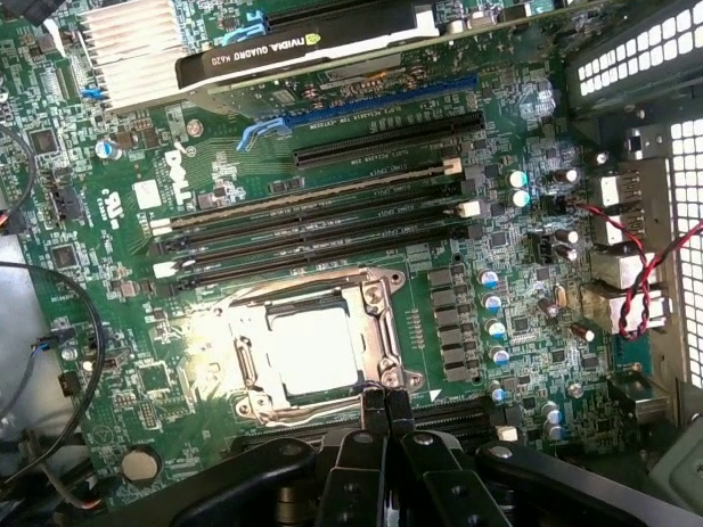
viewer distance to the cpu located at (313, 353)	22.8 centimeters.
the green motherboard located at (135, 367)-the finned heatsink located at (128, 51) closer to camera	The finned heatsink.
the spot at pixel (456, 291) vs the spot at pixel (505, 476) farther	The spot at pixel (456, 291).
